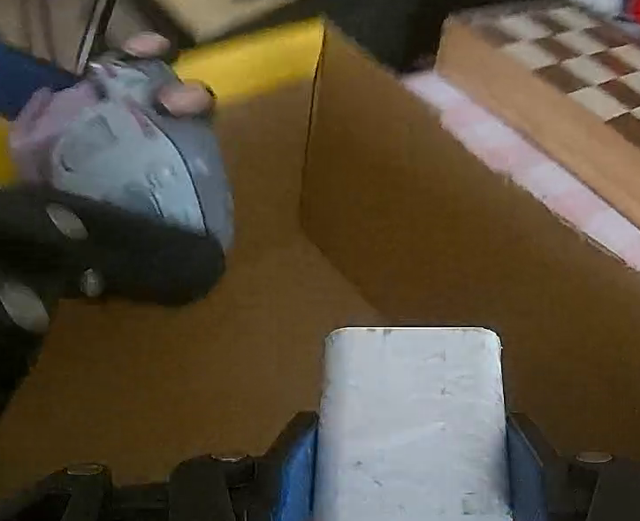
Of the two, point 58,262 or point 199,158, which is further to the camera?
point 199,158

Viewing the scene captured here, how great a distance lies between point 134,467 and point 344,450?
0.484 ft

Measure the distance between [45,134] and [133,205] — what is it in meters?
0.029

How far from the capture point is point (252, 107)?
0.257 meters

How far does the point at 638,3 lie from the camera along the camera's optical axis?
1.480ft

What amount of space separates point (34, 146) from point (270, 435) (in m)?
0.157

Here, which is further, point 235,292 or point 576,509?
point 235,292

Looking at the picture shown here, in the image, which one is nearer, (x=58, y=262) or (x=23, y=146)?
(x=58, y=262)

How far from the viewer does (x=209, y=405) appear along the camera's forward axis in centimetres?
26.3

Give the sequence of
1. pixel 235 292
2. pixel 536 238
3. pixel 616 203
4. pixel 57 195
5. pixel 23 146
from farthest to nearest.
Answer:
pixel 616 203 > pixel 235 292 > pixel 536 238 > pixel 23 146 > pixel 57 195

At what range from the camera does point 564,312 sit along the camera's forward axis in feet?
0.682

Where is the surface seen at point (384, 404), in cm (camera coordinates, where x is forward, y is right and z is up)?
(13.0, 1.3, -2.9)

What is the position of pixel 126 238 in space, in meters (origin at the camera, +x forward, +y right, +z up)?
(0.124, -0.038, 0.004)

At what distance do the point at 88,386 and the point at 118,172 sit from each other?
15.7 centimetres

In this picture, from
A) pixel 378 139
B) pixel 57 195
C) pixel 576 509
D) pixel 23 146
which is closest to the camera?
pixel 576 509

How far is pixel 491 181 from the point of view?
21.9 centimetres

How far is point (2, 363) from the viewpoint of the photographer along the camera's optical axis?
0.270ft

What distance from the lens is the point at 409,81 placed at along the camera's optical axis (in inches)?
17.92

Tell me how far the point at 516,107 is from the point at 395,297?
190 millimetres

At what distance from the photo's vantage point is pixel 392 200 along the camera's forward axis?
0.264 metres

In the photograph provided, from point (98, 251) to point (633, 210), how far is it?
33.0 cm

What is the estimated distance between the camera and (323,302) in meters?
0.305

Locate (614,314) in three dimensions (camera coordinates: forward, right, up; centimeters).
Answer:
(18.9, 9.1, -1.7)
